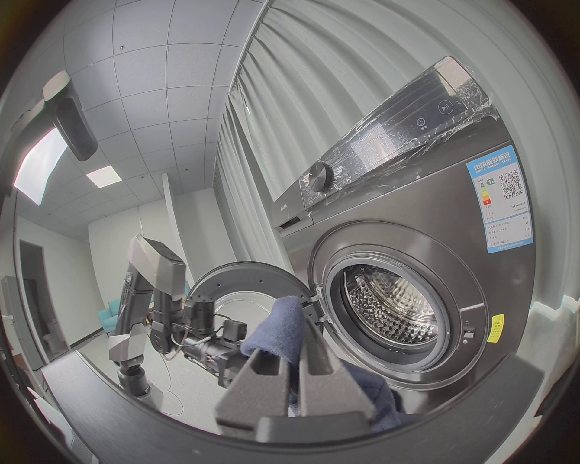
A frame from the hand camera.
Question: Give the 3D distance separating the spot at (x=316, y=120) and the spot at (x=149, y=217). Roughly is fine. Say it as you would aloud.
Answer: four hundred twenty-four centimetres

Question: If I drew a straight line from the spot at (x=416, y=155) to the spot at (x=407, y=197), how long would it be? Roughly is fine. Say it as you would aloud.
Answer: six centimetres

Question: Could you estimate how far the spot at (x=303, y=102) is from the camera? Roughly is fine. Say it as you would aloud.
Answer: eighty-eight centimetres

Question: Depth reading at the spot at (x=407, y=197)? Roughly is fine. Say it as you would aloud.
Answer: eighteen centimetres

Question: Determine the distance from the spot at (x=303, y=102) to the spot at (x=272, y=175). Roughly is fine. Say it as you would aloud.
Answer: sixty-nine centimetres

